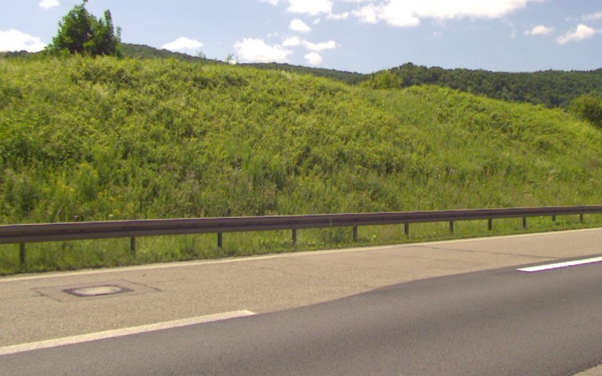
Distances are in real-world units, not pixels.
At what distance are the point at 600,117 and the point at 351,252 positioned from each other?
145 ft

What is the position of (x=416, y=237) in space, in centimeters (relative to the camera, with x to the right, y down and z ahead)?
(308, 126, 1689)

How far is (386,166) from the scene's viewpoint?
77.6 ft

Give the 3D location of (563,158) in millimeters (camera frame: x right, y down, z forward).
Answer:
(14406, -1541, 34808)

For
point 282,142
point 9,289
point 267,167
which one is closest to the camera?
point 9,289

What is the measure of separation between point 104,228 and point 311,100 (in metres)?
15.6

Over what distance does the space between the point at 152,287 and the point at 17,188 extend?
6.77m

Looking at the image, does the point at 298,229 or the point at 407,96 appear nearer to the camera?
the point at 298,229

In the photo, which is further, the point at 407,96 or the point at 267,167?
the point at 407,96

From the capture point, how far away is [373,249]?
46.8ft

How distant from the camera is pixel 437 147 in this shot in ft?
90.5

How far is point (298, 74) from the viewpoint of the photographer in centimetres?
3051

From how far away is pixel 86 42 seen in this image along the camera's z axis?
3189 cm

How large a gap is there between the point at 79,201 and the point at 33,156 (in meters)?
1.52

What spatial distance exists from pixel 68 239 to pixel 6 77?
868 cm

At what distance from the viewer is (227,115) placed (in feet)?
70.9

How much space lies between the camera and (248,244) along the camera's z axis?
14301 mm

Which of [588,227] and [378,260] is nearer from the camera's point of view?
[378,260]

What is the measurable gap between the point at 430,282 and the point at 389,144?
592 inches

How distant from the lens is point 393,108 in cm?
3078

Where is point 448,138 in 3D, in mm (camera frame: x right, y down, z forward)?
(7081, -2282, 30506)

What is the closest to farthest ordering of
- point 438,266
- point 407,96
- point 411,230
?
point 438,266 → point 411,230 → point 407,96

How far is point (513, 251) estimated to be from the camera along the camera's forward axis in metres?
13.9
